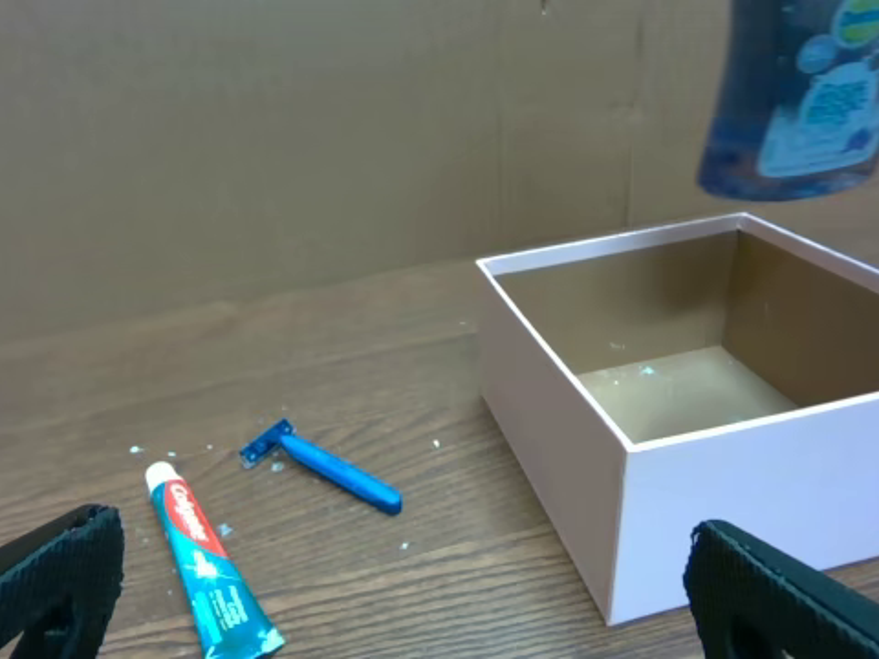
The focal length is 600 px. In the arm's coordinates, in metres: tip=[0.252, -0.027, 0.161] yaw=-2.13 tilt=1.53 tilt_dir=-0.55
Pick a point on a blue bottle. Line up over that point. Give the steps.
Blue bottle: at (812, 92)
Where the gripper would land: below the image
Gap right in the image ≈ 0.180 m
Gap up in the image ≈ 0.205 m
Image right, in the arm's axes = (cos(yaw), sin(yaw)) = (cos(-2.13), sin(-2.13)) = (-0.531, -0.848)
Image up, in the arm's axes = (-sin(yaw), cos(yaw)) = (0.848, -0.531)
Move = gap right × image right + gap up × image up = 0.180 × (-0.531, -0.848) + 0.205 × (0.848, -0.531) = (0.078, -0.261) m
Target = tip + move = (0.252, -0.027) + (0.078, -0.261) = (0.330, -0.288) m
Length of the move = √(0.078² + (-0.261)²) = 0.272 m
Lined up before moving (within 0.02 m)? 0.272 ≥ 0.02, so no
